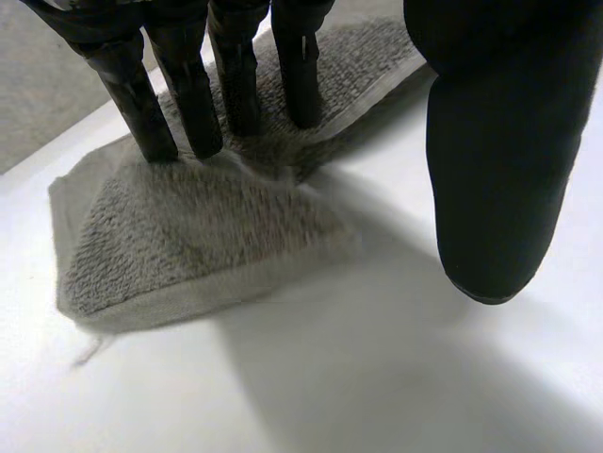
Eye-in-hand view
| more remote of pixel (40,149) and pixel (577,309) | Pixel (40,149). |
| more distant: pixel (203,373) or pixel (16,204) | Pixel (16,204). |
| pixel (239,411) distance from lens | 14.4 centimetres. |
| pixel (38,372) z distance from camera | 19.4 centimetres. |
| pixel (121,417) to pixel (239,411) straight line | 5.7 centimetres. |
